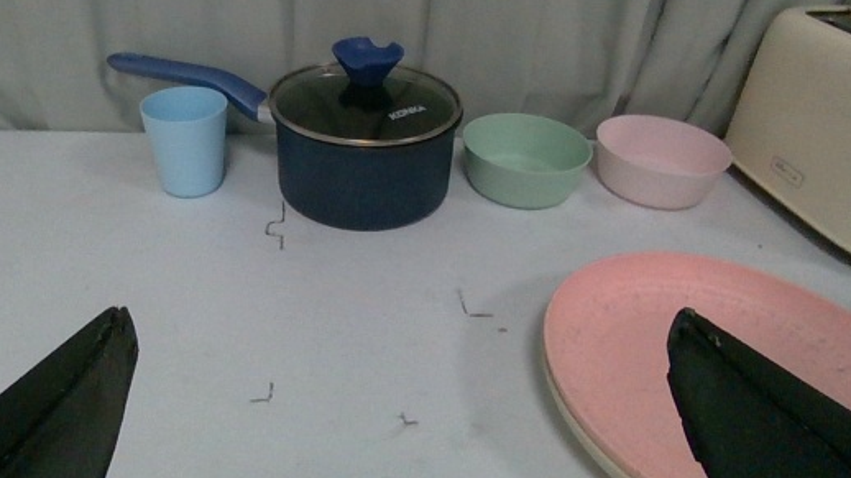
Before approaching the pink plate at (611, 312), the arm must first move 191 mm right and 244 mm down.
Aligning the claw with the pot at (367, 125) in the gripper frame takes 23 mm right and 161 mm down.
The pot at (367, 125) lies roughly 433 mm from the fingertips.
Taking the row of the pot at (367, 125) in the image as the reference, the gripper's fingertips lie below it.
